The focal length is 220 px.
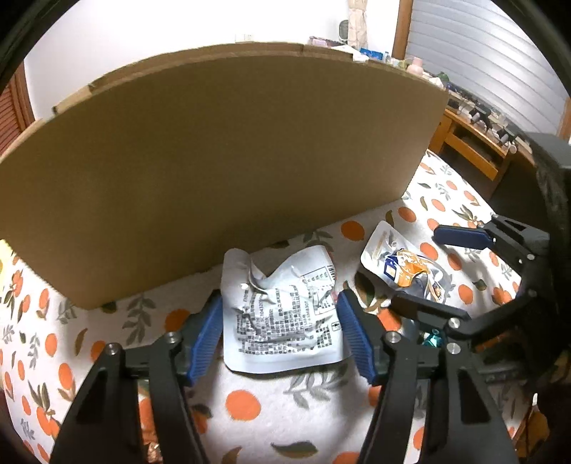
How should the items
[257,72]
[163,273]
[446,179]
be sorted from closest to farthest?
[257,72]
[163,273]
[446,179]

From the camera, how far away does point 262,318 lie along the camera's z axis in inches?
3.93

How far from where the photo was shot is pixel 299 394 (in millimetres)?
97

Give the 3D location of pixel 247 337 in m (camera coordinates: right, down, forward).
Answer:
(-0.018, 0.050, 0.101)

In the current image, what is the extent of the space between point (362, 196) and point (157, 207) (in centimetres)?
13.9

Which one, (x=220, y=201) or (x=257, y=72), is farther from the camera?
(x=220, y=201)

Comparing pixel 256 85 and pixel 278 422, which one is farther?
pixel 278 422

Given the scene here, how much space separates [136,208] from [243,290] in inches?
2.52

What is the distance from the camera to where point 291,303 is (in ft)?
0.331

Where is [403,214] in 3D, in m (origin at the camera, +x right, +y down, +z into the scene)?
(0.115, -0.022, 0.189)

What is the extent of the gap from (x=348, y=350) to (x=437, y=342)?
0.059m

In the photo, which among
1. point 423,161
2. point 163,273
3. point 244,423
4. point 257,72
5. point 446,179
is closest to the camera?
point 257,72

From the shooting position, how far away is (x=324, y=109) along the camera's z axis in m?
0.083

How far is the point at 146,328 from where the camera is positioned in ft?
0.363

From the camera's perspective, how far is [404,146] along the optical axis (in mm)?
132

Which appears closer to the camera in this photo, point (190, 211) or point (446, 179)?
point (190, 211)

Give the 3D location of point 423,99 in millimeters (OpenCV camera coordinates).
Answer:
(90, -89, 99)

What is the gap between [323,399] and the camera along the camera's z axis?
0.095 metres

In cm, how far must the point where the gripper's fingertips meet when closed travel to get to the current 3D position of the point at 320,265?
3.1

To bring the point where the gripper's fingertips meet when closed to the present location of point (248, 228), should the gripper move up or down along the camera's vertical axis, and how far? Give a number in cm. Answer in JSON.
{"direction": "up", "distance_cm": 4.0}

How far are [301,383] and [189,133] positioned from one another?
0.423 feet

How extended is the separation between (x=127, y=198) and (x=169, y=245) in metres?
0.039

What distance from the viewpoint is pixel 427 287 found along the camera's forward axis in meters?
0.125

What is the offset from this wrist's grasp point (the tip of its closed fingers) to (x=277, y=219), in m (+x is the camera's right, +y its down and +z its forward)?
(-0.004, -0.045, 0.004)

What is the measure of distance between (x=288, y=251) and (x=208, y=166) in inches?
3.54

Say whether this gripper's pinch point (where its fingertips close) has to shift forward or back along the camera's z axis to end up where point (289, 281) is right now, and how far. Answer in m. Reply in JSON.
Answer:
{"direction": "back", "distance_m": 0.024}

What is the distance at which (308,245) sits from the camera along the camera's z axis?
159 mm
